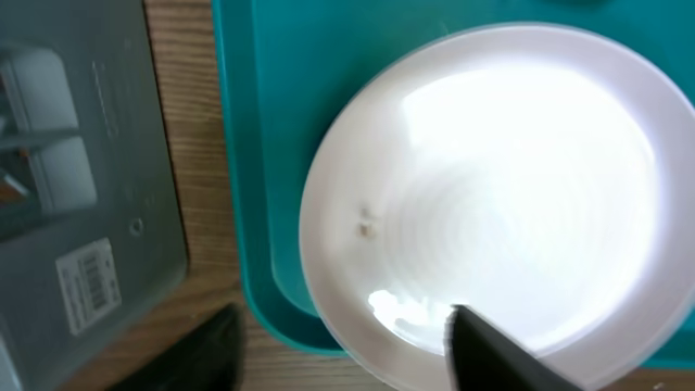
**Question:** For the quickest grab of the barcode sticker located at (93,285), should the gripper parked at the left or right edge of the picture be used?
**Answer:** Left

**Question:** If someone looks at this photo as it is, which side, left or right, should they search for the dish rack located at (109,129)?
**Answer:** Left

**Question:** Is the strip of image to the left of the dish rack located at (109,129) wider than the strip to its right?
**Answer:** No

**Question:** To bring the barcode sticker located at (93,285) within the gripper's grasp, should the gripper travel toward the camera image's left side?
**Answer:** Yes

